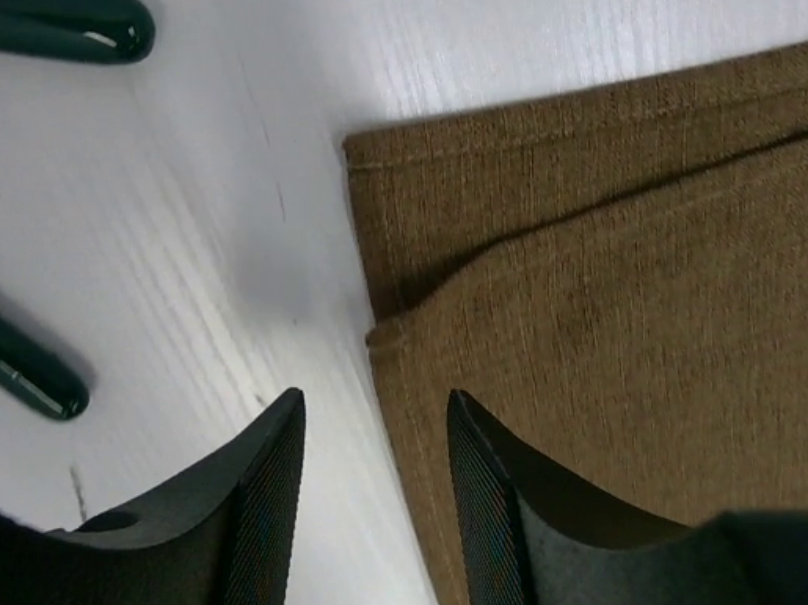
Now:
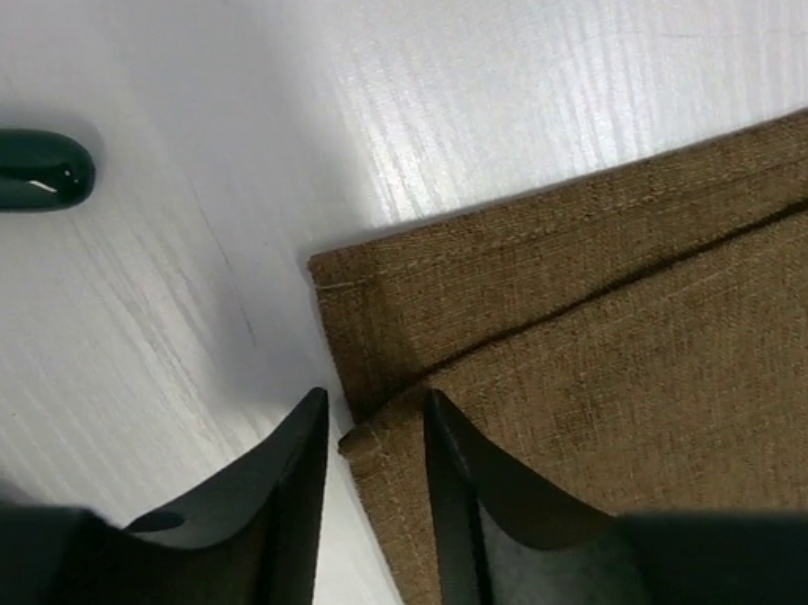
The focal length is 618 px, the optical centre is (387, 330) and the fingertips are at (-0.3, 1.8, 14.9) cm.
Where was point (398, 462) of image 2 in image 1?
[413, 351]
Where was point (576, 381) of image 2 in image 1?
[580, 285]
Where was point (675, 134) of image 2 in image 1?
[692, 51]
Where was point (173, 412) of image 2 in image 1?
[204, 280]
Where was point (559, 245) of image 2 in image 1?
[575, 149]
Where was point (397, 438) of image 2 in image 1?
[416, 330]
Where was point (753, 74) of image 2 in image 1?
out of view
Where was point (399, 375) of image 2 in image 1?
[416, 262]
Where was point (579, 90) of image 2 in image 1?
out of view
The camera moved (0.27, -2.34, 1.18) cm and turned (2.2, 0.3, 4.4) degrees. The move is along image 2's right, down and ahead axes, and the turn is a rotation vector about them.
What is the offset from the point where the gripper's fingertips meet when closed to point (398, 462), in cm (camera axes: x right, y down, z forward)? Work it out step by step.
In image 1: (413, 351)
Lens distortion: small
Without the rotation = (413, 351) rotated by (-2.2, -0.3, -4.4) degrees = (412, 373)
Disparity in y = 373 - 462 = -89 px
Pixels from centre = 373 - 330 = 43 px
Depth = (focal length * move down - pixels from centre * move ahead) / disparity = (618 * (-2.34) - 43 * 1.18) / (-89) = (-1446.12 - 50.74) / (-89) = -1496.86 / (-89) = 16.8 cm
Right of the camera = (x - centre x) * depth / focal length = (398 - 387) * 16.8 / 618 = 0.3 cm
Down from the camera = (y - centre y) * depth / focal length = (462 - 330) * 16.8 / 618 = 3.6 cm
Offset = (right, down, depth) - fingertips = (0.3, 3.6, 16.8) - (-0.3, 1.8, 14.9) = (0.6, 1.8, 1.9) cm
Would the fingertips close on that exact spot? no
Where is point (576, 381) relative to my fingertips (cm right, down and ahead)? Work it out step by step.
In image 1: (580, 285)
Lens distortion: small
Without the rotation = (580, 285) rotated by (-2.2, -0.3, -4.4) degrees = (573, 294)
Disparity in y = 294 - 381 = -87 px
Pixels from centre = 294 - 330 = -36 px
Depth = (focal length * move down - pixels from centre * move ahead) / disparity = (618 * (-2.34) - (-36) * 1.18) / (-87) = (-1446.12 - (-42.48)) / (-87) = -1403.64 / (-87) = 16.1 cm
Right of the camera = (x - centre x) * depth / focal length = (576 - 387) * 16.1 / 618 = 4.9 cm
Down from the camera = (y - centre y) * depth / focal length = (381 - 330) * 16.1 / 618 = 1.3 cm
Offset = (right, down, depth) - fingertips = (4.9, 1.3, 16.1) - (-0.3, 1.8, 14.9) = (5.2, -0.5, 1.2) cm
Would the fingertips close on that exact spot? no
